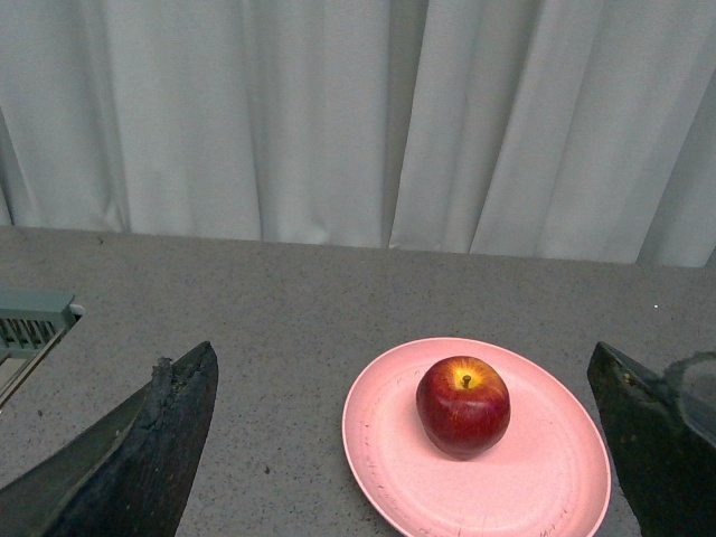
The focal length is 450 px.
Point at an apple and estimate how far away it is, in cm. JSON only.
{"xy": [461, 396], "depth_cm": 35.8}
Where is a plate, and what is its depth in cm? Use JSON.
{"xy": [540, 483], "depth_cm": 37.2}
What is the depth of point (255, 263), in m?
0.65
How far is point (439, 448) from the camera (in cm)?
38.0
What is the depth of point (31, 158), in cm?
63.4
